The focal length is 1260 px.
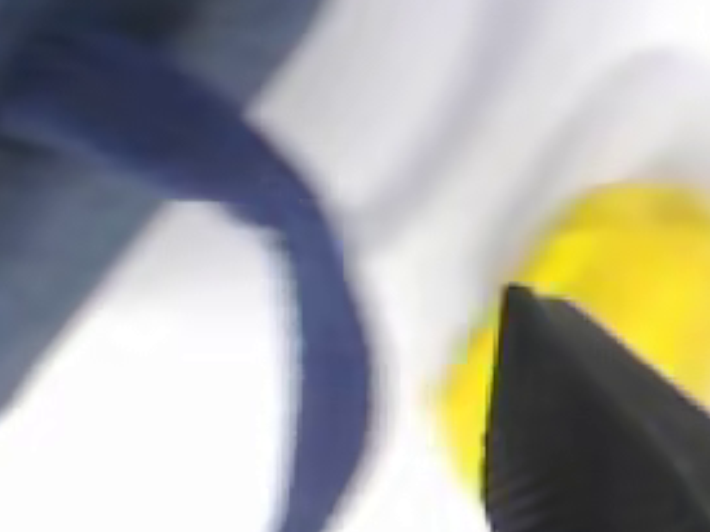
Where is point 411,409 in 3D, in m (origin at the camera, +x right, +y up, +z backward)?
(0.013, -0.034, -0.320)

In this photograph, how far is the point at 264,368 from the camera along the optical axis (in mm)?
342

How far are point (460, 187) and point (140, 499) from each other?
0.14m

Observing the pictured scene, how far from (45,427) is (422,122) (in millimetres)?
163

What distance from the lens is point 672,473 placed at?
91 mm

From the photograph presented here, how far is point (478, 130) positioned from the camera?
0.30 metres

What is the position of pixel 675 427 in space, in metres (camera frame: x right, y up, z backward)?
(0.023, -0.011, -0.098)

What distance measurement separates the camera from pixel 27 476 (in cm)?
39.7

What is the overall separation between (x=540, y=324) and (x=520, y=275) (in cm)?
18.6

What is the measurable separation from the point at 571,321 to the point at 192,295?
0.25 meters

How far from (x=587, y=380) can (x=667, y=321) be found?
0.567 ft

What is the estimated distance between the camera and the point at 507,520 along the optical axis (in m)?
0.12

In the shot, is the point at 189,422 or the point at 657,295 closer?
the point at 657,295

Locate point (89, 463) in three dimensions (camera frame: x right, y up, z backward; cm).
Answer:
(-7.9, -5.9, -38.2)

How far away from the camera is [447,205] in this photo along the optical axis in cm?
30.7

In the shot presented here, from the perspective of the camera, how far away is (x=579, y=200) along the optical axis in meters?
0.29

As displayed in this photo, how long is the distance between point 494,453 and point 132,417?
0.855ft

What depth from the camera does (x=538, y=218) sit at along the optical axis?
296 mm

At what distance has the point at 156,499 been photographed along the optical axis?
0.37m
